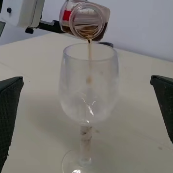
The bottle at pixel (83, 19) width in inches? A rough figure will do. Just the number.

2

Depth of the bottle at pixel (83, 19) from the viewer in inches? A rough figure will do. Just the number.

8

